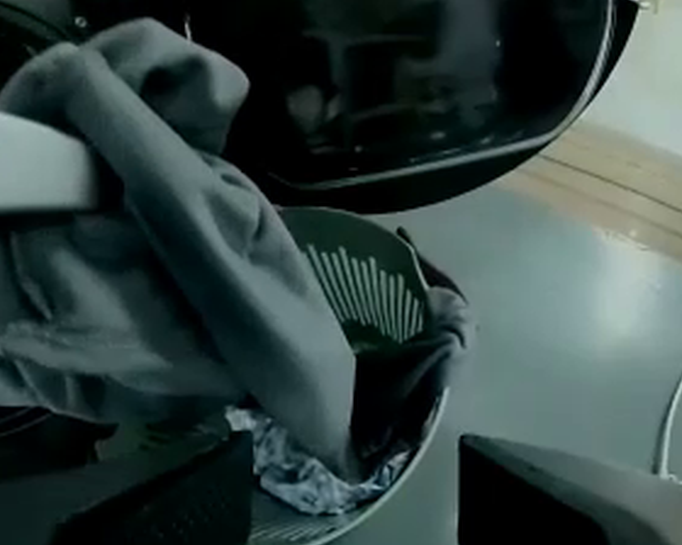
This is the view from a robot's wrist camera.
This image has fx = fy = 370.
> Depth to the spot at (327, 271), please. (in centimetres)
The depth is 47.3 cm.
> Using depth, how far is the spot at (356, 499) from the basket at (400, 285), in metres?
Approximately 0.296 m.
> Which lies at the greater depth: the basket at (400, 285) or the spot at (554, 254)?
The spot at (554, 254) is the more distant one.
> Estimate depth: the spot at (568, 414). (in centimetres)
Maybe 46.8 cm.
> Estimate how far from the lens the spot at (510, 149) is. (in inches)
I'd say 12.8 in.
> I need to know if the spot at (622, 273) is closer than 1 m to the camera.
yes
